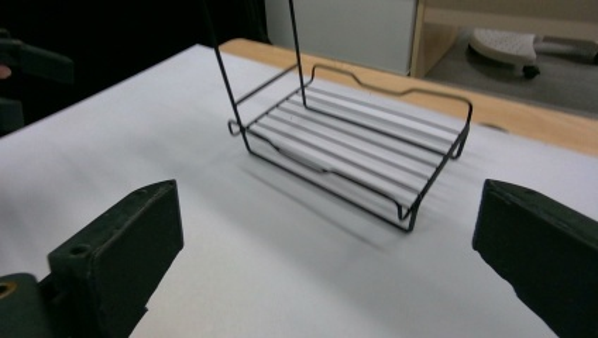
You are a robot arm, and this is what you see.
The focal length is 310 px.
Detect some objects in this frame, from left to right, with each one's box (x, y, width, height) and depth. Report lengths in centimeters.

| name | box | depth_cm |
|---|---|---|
| black wire rack | [205, 0, 267, 232] | 32.1 |
| white cabinet | [265, 0, 151, 75] | 141.6 |
| white office chair base | [470, 28, 70, 51] | 145.9 |

